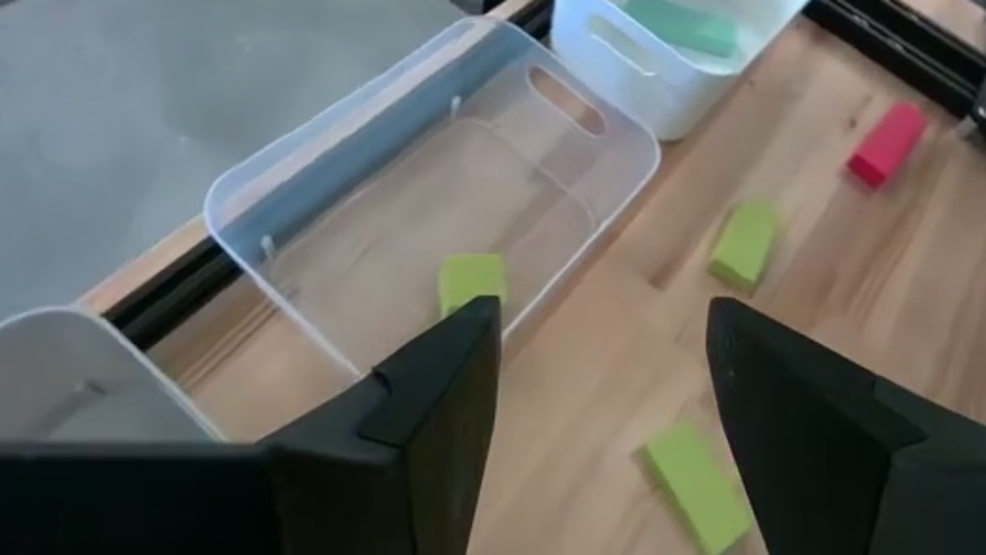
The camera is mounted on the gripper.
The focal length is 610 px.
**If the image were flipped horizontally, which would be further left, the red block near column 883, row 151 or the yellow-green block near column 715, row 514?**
the red block

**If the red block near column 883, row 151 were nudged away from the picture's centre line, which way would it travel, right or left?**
right

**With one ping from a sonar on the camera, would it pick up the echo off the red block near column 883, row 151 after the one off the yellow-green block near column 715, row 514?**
yes

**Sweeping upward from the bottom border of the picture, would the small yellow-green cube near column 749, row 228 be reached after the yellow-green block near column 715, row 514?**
yes

